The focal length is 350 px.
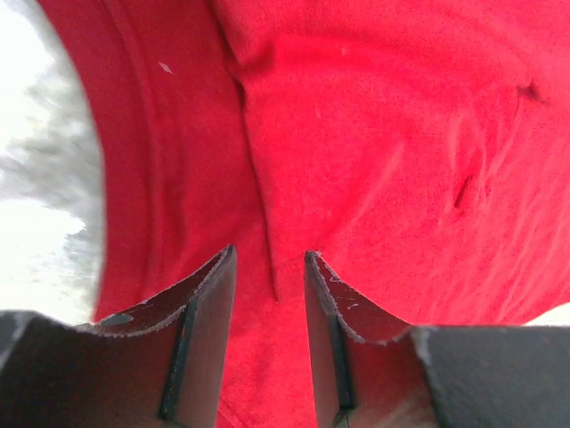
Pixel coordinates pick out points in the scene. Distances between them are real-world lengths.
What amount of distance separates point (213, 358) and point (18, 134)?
0.354 ft

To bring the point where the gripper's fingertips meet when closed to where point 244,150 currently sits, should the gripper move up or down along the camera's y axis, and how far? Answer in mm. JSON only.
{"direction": "up", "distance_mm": 50}

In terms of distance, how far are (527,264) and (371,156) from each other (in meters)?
0.269

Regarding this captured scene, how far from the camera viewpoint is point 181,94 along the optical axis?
147 millimetres

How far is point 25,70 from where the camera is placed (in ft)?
0.397

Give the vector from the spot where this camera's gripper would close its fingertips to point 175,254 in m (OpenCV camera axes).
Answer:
(-0.048, 0.001, 0.024)

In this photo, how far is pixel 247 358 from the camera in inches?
8.82

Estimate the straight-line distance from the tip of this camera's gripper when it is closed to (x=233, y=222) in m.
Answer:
0.041

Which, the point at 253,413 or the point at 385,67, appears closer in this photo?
the point at 385,67

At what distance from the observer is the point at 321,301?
9.1cm

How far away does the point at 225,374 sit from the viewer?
0.221 meters

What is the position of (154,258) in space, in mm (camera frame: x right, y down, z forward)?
(-63, 20, 168)

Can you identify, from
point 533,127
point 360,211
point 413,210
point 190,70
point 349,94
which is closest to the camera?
point 190,70

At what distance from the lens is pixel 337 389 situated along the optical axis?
0.060 meters

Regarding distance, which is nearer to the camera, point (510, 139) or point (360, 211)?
point (360, 211)

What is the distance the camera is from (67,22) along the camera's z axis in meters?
0.122

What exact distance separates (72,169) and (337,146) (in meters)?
0.127

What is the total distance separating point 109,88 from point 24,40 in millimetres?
28

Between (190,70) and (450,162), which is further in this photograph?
(450,162)

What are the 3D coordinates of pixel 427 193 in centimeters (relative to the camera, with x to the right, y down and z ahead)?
(9.9, -1.6, 23.8)

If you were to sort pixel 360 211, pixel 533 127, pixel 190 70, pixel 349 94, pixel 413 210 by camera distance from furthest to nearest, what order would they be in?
pixel 533 127, pixel 413 210, pixel 360 211, pixel 349 94, pixel 190 70

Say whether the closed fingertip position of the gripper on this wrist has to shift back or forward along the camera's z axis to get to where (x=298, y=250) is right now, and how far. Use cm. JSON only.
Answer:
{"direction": "forward", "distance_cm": 5.8}

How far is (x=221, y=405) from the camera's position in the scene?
230 mm

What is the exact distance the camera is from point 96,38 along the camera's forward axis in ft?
0.416

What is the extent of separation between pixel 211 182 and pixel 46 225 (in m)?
0.071

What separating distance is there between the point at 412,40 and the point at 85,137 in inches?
6.62

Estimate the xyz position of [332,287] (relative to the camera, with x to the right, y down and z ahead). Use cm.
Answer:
(1.4, 2.1, 10.1)
